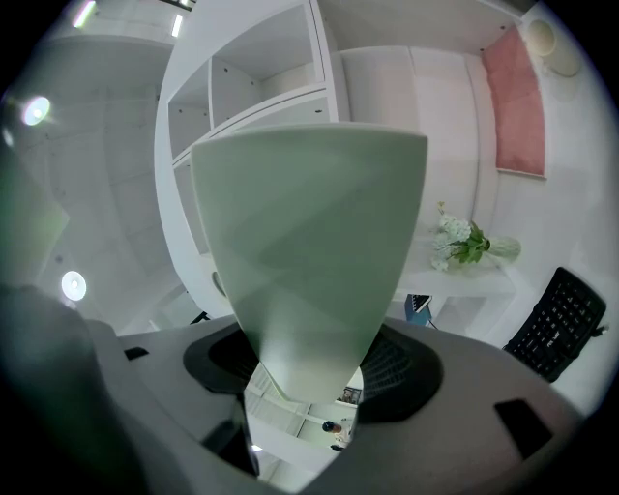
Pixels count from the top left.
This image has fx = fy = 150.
Prompt: how far between the point at 368,235 and the point at 314,380
Measure in cm.
Response: 10.7

Prompt: Please tell me the depth of the point at 178,301 as seen from the camera. Measure in cm.
Response: 269.3

Prompt: Assess if the point at 364,349 is at a larger distance from the camera than the point at 368,235.
Response: Yep.

Prompt: Estimate the real-world distance between the point at 364,349 and the point at 221,260. Measure in cm.
Response: 7.4

Prompt: Estimate the distance between the camera and the point at 314,380. Measure in cm.
Response: 8.1

Prompt: So is the point at 303,330 further from the camera than 9 centimeters, would you say?
Response: Nope.

